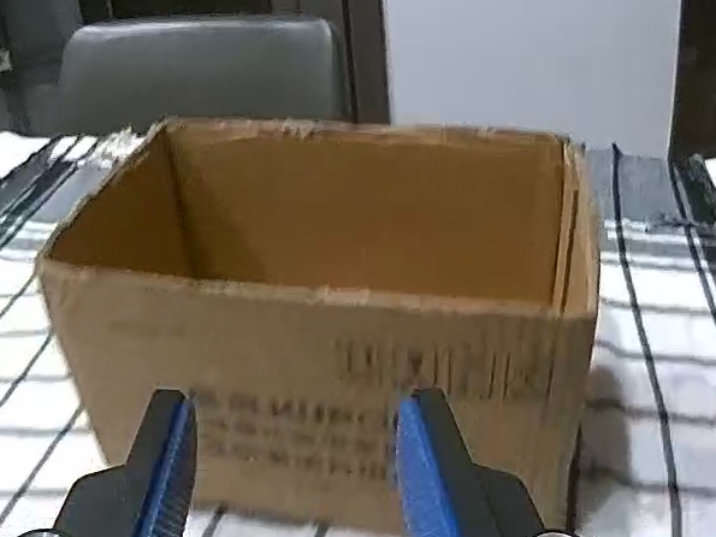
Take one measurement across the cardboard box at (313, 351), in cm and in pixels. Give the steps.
Actual size ≈ 20.2 cm
Opposite edges: (307, 519), (323, 125)
Apparent size = sqrt((323 - 307)^2 + (519 - 125)^2) = 394 px
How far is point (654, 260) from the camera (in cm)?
50.4
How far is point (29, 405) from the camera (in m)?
0.444
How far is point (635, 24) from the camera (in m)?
1.282
